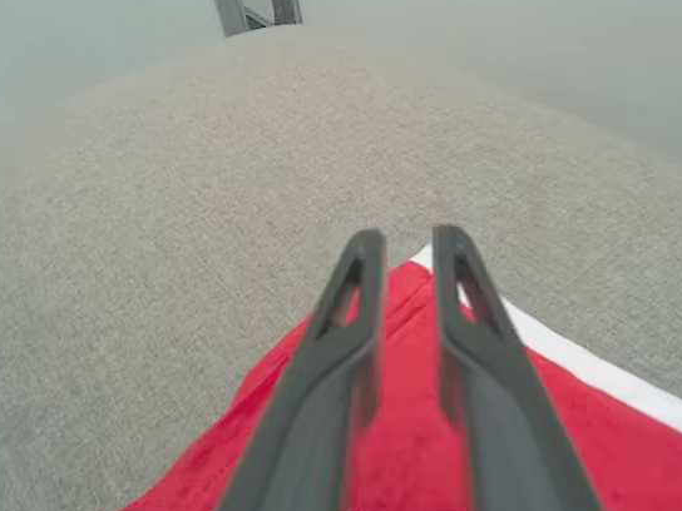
Query: What is the depth value of the surface at (112, 0)? Roughly is fine.
Result: around 1030 mm
Query: If I'm looking through this camera, how far away is the surface at (651, 124)? Roughly is fine.
Result: around 656 mm
Query: What's the depth of the surface at (231, 316) in this frame? Roughly is fine.
Result: around 299 mm
Query: Which object lies further away from the lens, the surface at (236, 228) or the surface at (18, 446)?
Result: the surface at (236, 228)
Query: What is the distance between the camera and the surface at (18, 174)? Roughly is fine.
Result: around 437 mm
Query: How far into the scene is the surface at (53, 226), counting from the camera? Roughly is fine.
Result: around 380 mm
